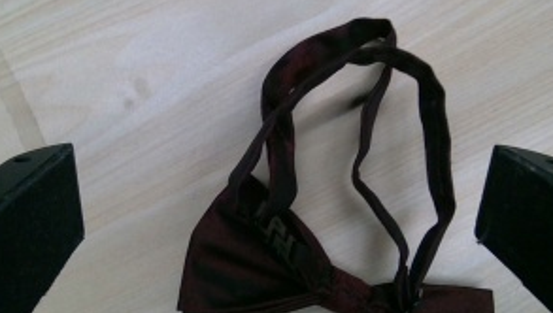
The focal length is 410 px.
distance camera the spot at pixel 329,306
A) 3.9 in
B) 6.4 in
B
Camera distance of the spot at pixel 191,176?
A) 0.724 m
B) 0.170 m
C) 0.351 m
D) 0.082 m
B
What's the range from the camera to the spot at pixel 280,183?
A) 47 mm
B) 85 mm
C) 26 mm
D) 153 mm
D
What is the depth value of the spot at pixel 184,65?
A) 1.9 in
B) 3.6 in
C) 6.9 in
C
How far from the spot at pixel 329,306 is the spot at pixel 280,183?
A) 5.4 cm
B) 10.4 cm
A
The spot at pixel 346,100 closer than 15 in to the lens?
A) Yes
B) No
A
